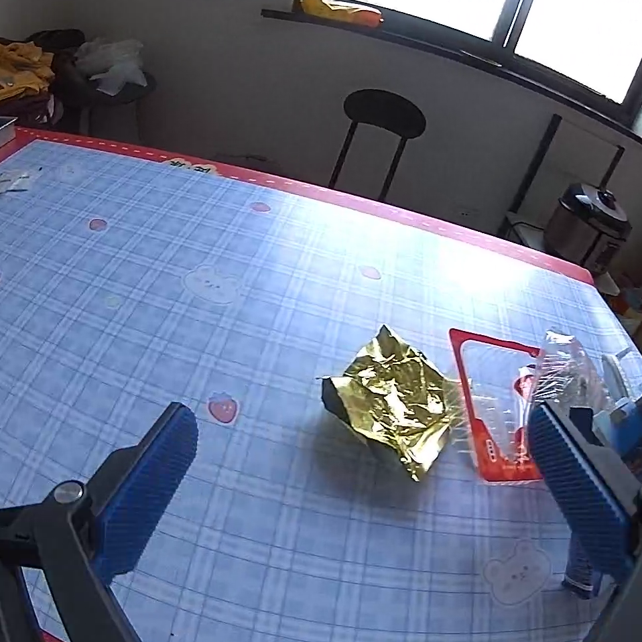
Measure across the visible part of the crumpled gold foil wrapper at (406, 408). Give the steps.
Physical size ≈ 11.2 cm
Edge pixels: (351, 362), (447, 442)
Apparent size = √((447 − 351)² + (442 − 362)²) = 125 px
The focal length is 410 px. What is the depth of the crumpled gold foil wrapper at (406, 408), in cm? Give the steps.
Distance = focal length × physical size ÷ apparent size = 410 × 11.2 ÷ 125 = 36.7 cm
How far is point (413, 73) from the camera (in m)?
1.20
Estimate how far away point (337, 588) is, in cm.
23.4
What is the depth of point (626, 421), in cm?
25.6
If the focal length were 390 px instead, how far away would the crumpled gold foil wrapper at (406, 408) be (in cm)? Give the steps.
Distance = focal length × physical size ÷ apparent size = 390 × 11.2 ÷ 125 = 34.9 cm
